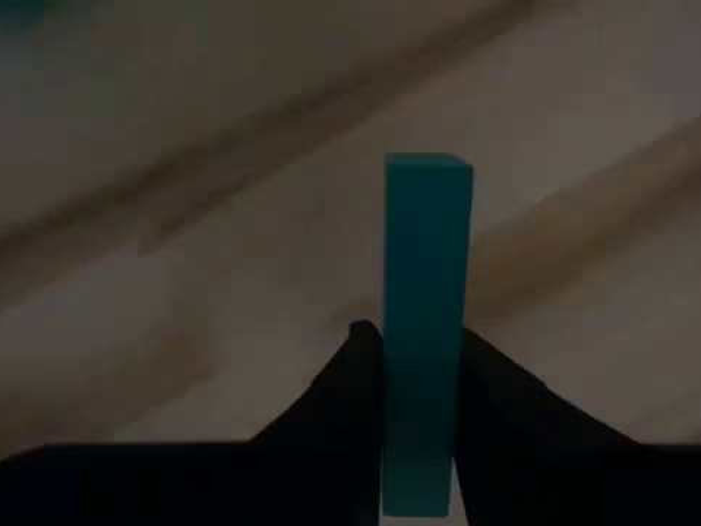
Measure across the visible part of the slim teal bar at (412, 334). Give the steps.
Actual span ≈ 1.3 cm
Opposite edges: (383, 334), (461, 336)
Span in the image = √((461 - 383)² + (336 - 334)²) = 78 px
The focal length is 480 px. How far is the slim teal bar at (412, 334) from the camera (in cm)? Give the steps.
Depth = focal length · actual span / span in the image = 480 · 1.3 / 78 = 8.0 cm
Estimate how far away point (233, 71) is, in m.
0.121
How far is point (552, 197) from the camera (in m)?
0.132
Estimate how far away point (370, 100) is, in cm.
12.4
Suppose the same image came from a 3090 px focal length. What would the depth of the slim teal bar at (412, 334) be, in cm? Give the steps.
Depth = focal length · actual span / span in the image = 3090 · 1.3 / 78 = 51.5 cm
